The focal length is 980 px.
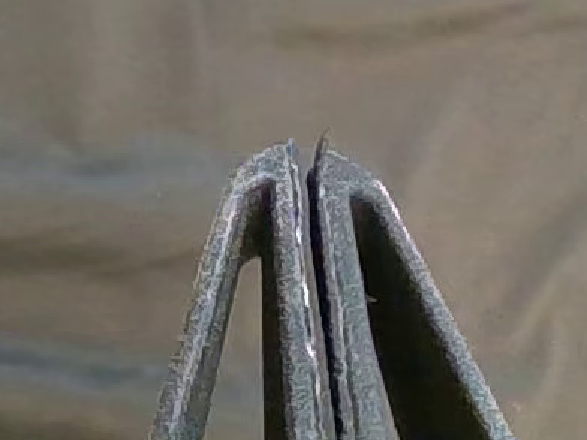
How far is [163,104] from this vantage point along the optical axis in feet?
0.669

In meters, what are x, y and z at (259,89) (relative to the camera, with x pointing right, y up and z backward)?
(-0.008, 0.030, -0.220)

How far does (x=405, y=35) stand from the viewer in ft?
0.807

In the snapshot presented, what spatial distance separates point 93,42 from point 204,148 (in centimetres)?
3.4

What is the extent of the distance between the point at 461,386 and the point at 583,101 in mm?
217

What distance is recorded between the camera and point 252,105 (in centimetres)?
21.8

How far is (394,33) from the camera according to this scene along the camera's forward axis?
0.800ft

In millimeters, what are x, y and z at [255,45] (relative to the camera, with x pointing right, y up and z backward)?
(-9, 39, -218)

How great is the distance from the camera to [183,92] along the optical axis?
0.680 feet

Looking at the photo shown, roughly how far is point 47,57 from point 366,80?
0.084 metres

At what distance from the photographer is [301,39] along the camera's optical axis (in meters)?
0.227

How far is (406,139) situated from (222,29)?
0.061 meters

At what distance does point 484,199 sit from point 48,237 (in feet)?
0.425

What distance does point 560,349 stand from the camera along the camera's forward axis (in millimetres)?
289

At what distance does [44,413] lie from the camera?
190 mm

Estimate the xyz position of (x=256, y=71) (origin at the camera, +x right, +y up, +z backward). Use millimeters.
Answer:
(-9, 34, -219)

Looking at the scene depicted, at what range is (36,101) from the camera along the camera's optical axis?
0.610ft
